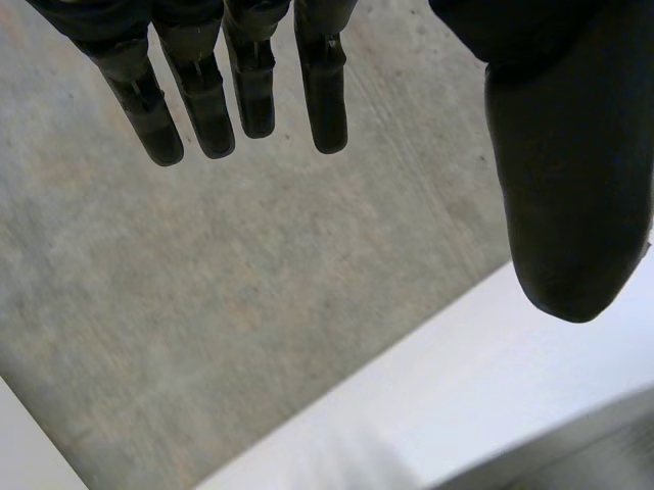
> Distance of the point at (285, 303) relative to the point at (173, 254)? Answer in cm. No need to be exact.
Roughly 15cm
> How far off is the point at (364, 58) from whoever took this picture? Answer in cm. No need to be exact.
Roughly 54cm
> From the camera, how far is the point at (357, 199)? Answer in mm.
Roughly 545mm
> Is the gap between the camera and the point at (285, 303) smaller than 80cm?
Yes
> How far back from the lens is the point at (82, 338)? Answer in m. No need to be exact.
Roughly 0.47m
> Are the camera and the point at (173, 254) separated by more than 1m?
No
